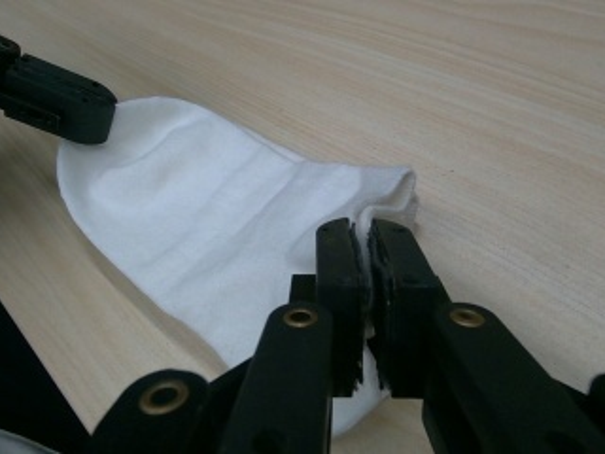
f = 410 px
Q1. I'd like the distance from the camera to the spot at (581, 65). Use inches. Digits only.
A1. 6.7

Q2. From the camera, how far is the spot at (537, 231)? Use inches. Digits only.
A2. 5.6

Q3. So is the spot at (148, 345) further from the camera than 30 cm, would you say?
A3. no

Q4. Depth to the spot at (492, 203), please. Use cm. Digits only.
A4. 15.2

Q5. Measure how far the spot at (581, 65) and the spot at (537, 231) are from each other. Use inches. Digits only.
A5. 3.4

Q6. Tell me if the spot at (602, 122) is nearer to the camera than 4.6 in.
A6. no

